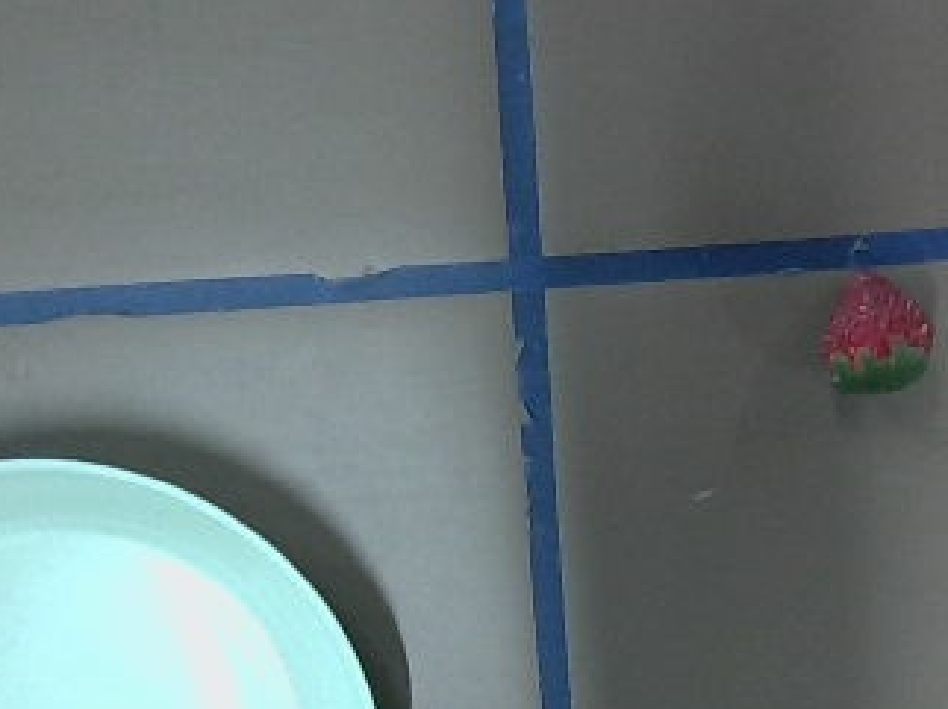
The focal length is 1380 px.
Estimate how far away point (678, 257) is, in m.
0.411
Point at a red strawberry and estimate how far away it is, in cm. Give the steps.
Pixel: (878, 339)
Edges: (878, 275), (878, 389)
Apparent size = 389 - 275 = 114 px
Actual size ≈ 3.4 cm
Depth = focal length × actual size / apparent size = 1380 × 3.4 / 114 = 41.2 cm
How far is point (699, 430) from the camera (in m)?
0.424
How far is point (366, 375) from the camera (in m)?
0.418
